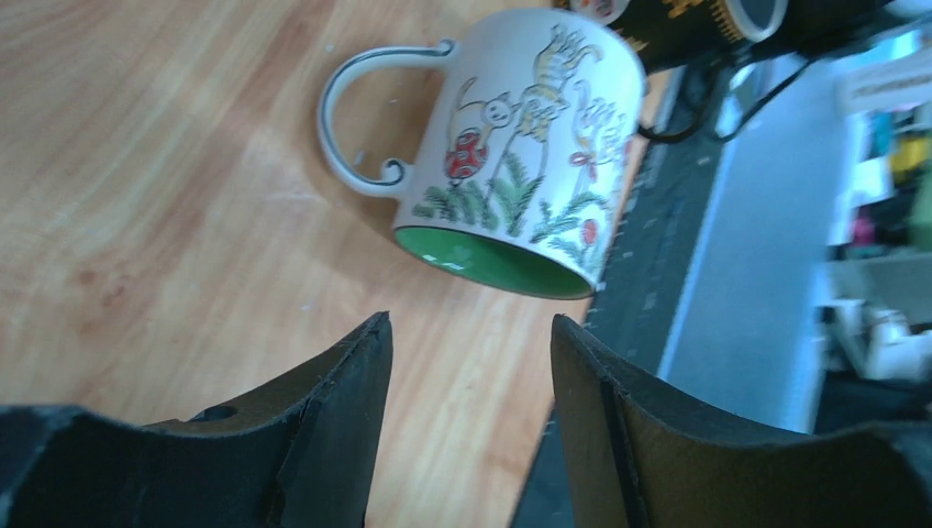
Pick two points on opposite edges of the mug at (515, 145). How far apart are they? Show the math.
Actual span ~ 14.6 cm
Edges: (320, 101), (623, 170)
Span in pixels = sqrt((623 - 320)**2 + (170 - 101)**2) = 311 px
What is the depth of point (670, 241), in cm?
43.7
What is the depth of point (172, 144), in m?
0.192
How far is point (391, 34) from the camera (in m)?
0.253
